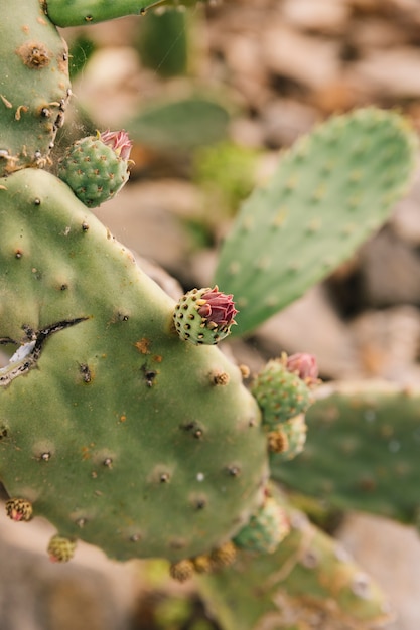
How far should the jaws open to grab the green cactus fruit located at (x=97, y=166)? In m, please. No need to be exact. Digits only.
0.04
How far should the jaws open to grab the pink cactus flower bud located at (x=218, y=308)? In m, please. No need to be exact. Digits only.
0.02
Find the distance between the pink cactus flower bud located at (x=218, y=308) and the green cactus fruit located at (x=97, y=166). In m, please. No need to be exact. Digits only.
0.10
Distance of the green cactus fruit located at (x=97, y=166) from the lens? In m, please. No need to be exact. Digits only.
0.63
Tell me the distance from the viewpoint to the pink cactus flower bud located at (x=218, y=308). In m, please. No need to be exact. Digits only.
0.63
